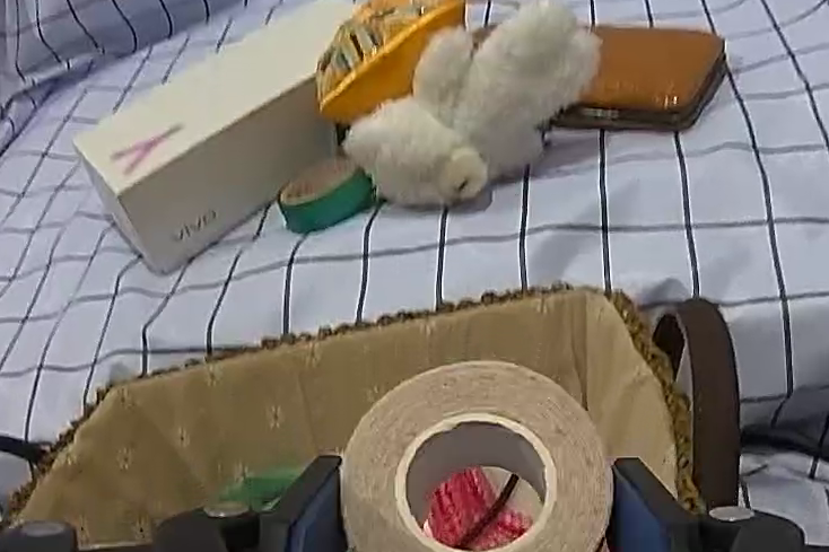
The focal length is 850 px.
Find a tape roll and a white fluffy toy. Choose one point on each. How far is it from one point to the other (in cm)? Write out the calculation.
Tape roll: at (495, 414), depth ~ 13.3 cm
White fluffy toy: at (470, 124), depth ~ 34.6 cm
Difference across the image ~ 8.3 cm
Depth difference = 34.6 - 13.3 = 21.3 cm
Total distance = sqrt(difference across the image**2 + depth difference**2) = sqrt(8.3**2 + 21.3**2) = 22.9 cm
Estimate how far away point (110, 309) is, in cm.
38.1
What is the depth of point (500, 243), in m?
0.34
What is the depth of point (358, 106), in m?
0.36
